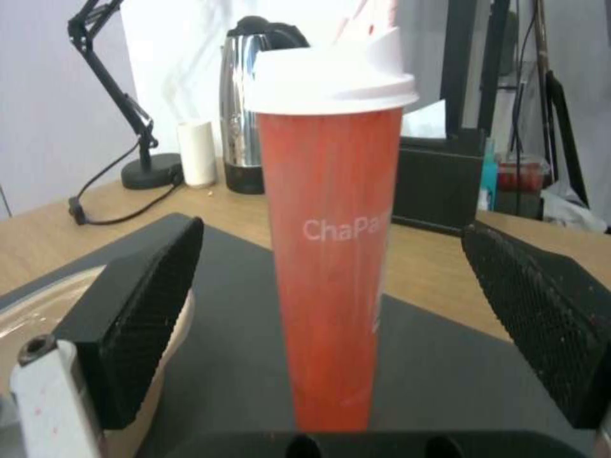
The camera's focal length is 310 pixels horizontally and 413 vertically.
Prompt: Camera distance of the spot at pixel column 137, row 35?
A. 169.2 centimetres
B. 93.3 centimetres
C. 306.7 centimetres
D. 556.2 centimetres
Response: B

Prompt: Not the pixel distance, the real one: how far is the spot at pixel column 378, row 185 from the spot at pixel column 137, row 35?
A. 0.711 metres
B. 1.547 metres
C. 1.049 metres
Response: C

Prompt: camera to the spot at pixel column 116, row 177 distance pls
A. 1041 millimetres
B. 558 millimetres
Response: A

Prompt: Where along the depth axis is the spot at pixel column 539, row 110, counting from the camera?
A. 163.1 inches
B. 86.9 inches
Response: B

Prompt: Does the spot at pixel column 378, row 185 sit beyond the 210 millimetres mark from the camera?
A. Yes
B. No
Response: B

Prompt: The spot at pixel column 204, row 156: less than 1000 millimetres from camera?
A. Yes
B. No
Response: A

